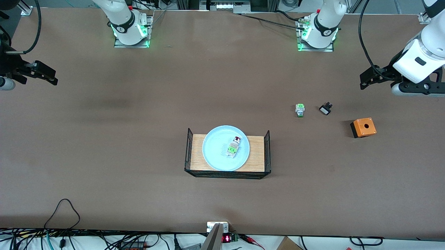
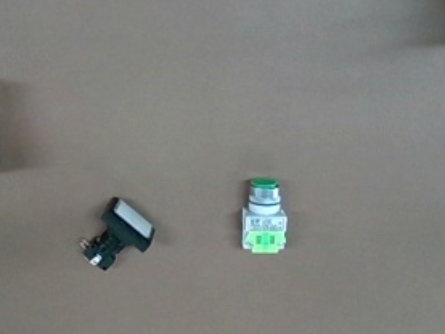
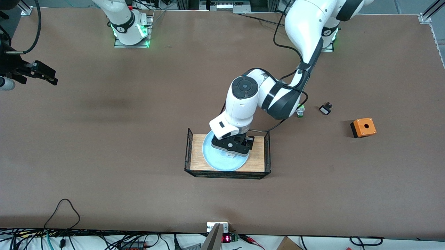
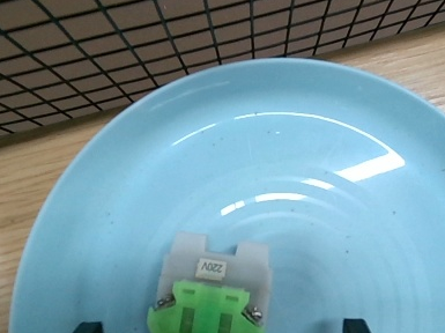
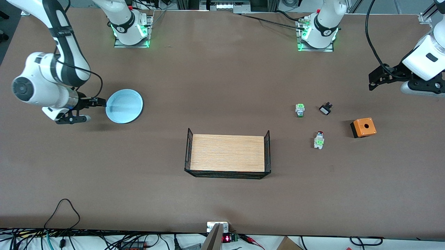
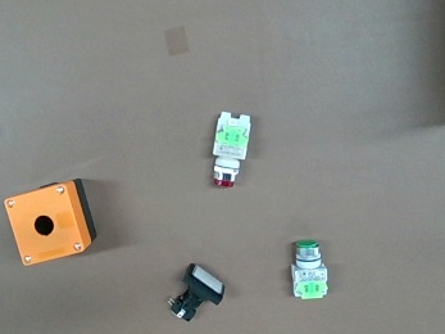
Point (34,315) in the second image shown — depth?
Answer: Around 597 mm.
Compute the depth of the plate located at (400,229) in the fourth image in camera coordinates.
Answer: I'd estimate 168 mm.
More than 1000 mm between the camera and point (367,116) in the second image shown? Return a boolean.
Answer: False
